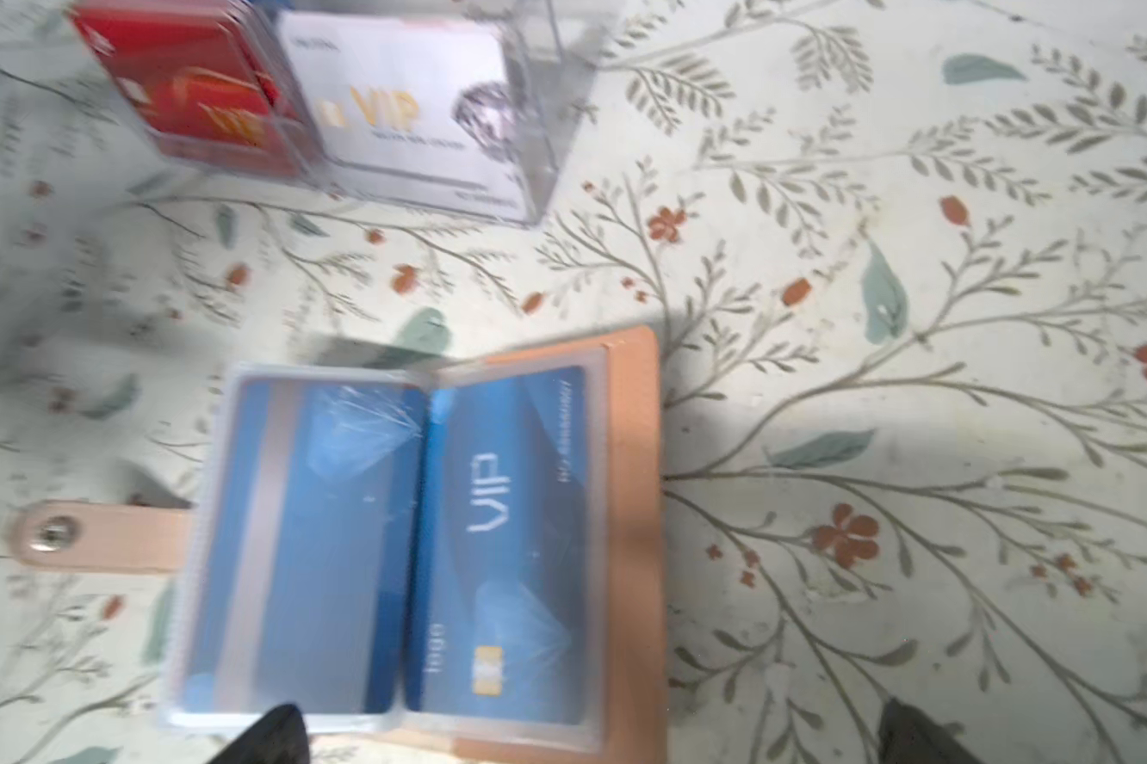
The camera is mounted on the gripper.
Q1. More than 10 centimetres wide: is that true of the white VIP card at pixel (411, 93)? Answer yes or no.
A1. No

Q2. Which is at less depth: the white VIP card at pixel (411, 93) or the blue VIP card at pixel (497, 613)?
A2. The blue VIP card

Q3. distance the white VIP card at pixel (411, 93) and the blue VIP card at pixel (497, 613)
(Unit: centimetres) Roughly is fine. Spell it out.
A3. Fifteen centimetres

